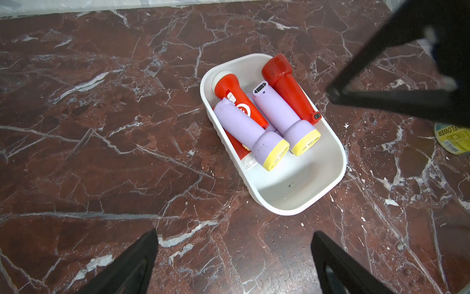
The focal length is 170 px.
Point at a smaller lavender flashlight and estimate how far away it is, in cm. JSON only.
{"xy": [266, 144], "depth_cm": 21.2}
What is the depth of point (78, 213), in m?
0.235
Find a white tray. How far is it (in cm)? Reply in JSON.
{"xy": [286, 189], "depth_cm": 28.8}
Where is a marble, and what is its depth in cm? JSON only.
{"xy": [116, 164], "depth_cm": 26.3}
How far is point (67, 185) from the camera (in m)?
0.244
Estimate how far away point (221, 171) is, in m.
0.285
